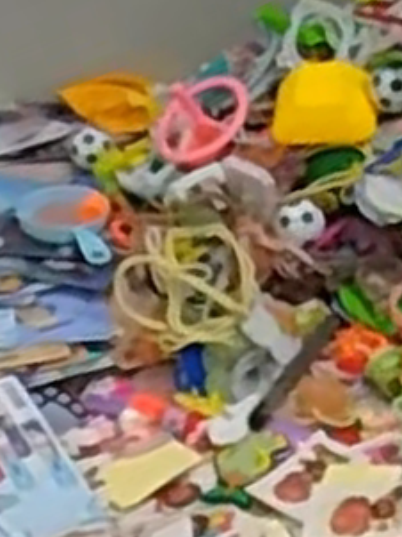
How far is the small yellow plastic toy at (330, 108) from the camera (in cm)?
58.4
